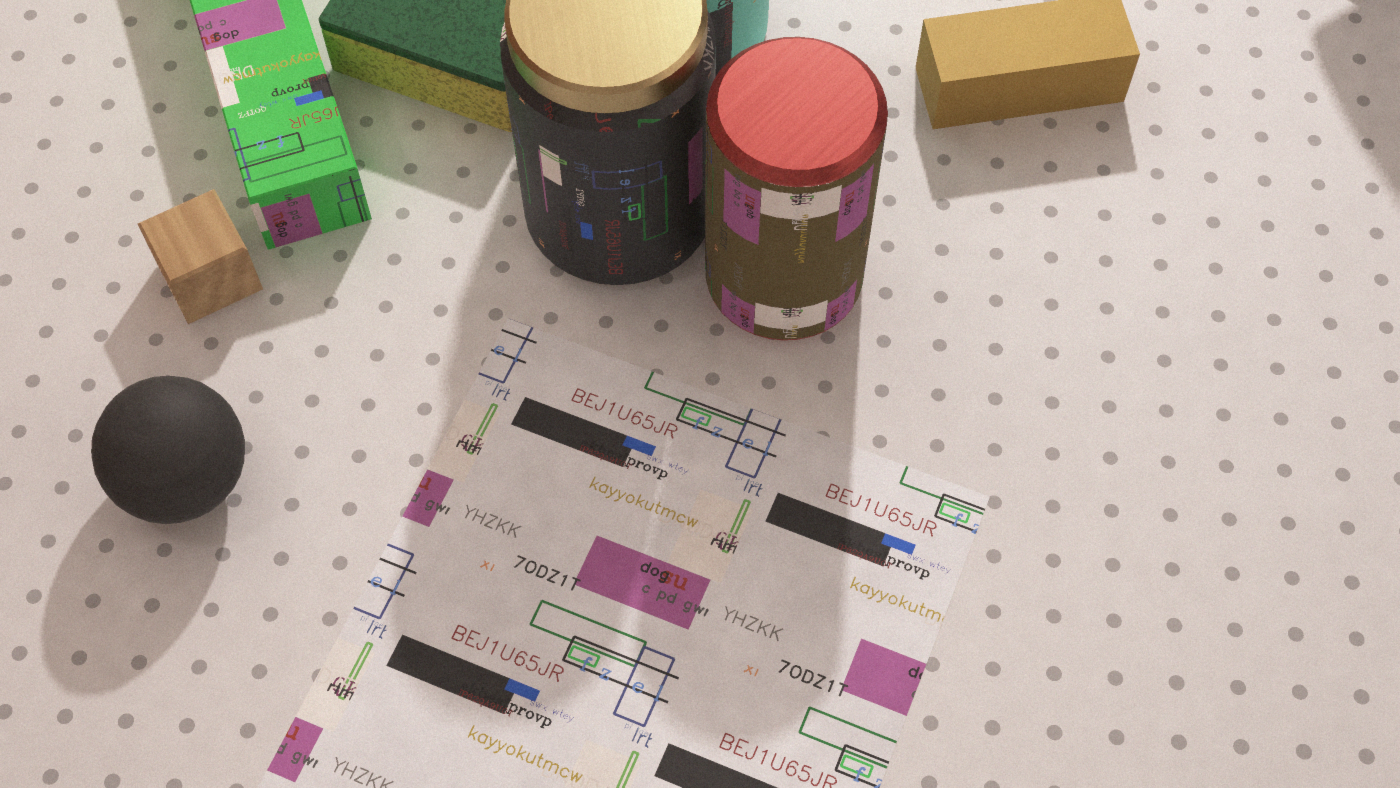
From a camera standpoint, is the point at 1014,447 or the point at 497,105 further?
the point at 497,105

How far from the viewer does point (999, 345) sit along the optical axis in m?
0.775

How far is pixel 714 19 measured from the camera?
785 millimetres

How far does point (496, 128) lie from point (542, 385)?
5.09 inches

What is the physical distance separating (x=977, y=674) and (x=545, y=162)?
0.253 meters

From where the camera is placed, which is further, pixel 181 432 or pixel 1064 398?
pixel 1064 398

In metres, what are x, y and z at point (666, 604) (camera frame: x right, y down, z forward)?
(-0.013, 0.081, 0.723)

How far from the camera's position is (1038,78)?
2.637 feet

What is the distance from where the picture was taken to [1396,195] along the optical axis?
0.809 m

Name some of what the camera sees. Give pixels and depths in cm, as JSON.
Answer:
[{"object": "cube", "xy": [201, 256], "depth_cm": 75.5}, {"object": "ball", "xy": [168, 449], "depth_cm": 69.4}]

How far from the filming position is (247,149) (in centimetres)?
77.1

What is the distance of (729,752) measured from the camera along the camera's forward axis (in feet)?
2.284

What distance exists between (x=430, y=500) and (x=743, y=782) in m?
0.166

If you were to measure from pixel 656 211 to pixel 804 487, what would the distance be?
0.405ft

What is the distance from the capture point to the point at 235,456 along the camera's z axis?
2.343ft

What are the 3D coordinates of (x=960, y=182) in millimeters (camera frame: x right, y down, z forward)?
(112, -91, 812)

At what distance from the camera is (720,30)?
793mm
